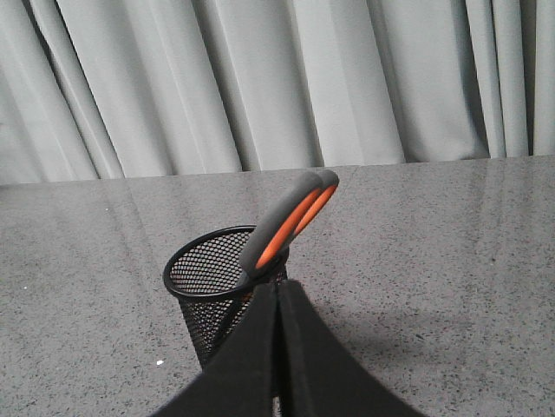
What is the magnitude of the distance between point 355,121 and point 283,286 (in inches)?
22.19

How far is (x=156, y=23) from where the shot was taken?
2.231 ft

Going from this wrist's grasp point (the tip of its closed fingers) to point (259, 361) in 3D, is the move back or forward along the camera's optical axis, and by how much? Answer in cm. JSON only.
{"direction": "back", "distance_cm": 4.2}

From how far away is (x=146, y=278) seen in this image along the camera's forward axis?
19.02 inches

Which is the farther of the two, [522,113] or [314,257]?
[522,113]

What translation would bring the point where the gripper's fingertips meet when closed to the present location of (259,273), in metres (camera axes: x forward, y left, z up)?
(0.143, 0.014, -0.013)

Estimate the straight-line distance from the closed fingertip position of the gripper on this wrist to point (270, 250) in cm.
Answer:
12.1

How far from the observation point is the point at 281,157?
2.377 feet

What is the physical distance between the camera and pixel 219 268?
341 millimetres

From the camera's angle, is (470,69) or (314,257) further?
(470,69)

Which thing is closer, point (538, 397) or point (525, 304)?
point (538, 397)

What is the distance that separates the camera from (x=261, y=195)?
63.8 cm

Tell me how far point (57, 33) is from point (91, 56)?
75mm

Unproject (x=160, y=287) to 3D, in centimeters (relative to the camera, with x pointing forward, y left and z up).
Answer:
(46.1, 13.0, -9.5)

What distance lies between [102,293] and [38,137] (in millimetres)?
577

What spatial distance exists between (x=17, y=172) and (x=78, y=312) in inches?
26.95

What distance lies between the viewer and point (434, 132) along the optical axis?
657 millimetres

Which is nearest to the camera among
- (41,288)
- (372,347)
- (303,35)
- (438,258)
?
(372,347)

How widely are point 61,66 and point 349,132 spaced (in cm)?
53.8

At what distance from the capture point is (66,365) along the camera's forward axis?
375 millimetres

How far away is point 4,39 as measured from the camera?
0.793 meters

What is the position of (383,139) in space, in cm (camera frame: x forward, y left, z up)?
(64.7, -15.7, 9.1)

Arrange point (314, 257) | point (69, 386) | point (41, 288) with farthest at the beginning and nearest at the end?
1. point (41, 288)
2. point (314, 257)
3. point (69, 386)

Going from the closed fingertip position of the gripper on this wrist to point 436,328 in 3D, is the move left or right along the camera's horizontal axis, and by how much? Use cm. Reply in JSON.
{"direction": "right", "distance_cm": 11.8}

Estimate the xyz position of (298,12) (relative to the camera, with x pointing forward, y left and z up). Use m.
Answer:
(0.618, -0.026, 0.270)

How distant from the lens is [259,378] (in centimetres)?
7.0

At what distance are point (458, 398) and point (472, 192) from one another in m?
0.301
